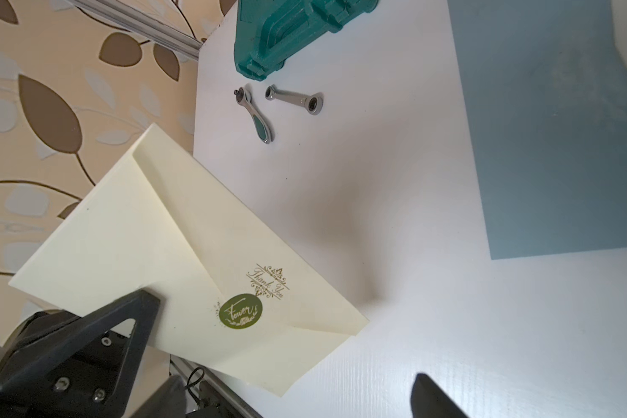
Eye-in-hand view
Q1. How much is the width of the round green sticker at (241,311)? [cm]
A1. 3.1 cm

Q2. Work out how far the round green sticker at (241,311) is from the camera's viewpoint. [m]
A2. 0.205 m

